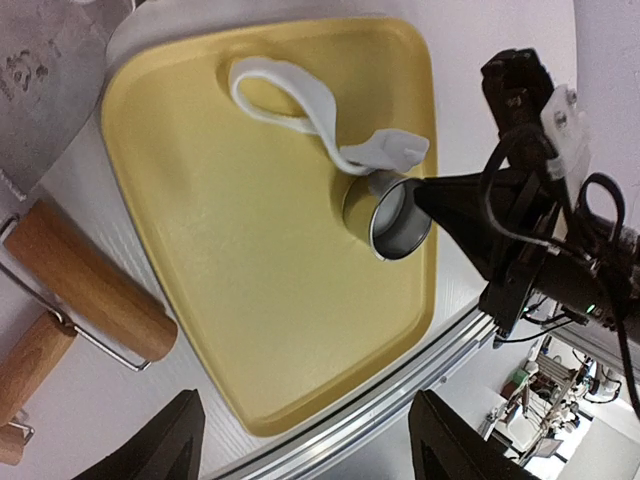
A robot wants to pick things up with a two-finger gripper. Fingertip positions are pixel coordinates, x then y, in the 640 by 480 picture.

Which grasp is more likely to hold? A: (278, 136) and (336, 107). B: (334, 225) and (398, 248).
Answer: B

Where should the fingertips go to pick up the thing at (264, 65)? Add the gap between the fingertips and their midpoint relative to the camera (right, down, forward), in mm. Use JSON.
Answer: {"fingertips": [[332, 190], [417, 209]], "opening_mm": 88, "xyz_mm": [50, -24, 242]}

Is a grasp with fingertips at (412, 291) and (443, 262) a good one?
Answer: Yes

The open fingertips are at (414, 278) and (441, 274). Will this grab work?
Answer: No

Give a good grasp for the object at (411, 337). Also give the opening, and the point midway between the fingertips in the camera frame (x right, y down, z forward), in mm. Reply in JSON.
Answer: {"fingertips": [[249, 442], [272, 406]], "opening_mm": 49, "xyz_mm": [-45, 169, 268]}

